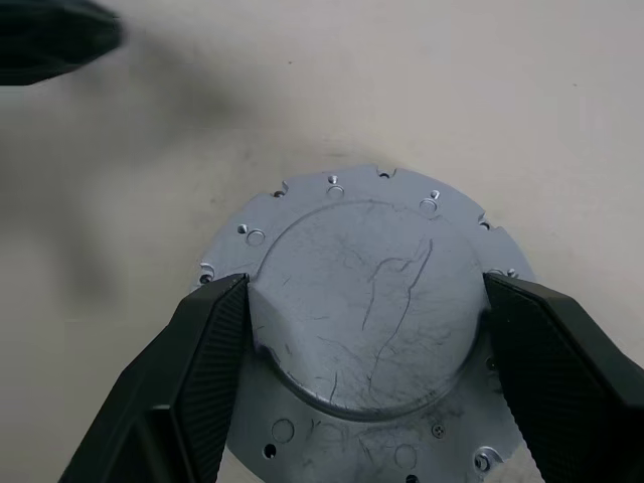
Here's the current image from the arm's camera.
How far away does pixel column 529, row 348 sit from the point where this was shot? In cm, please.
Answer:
7.6 centimetres.
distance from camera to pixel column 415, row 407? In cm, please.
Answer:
8.2 centimetres.
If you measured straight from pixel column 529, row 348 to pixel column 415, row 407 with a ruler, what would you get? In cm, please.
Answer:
2.6 centimetres.
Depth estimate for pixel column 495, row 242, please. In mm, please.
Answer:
105 millimetres.
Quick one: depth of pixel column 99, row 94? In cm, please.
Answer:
16.4 centimetres.
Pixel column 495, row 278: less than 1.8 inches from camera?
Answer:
No.
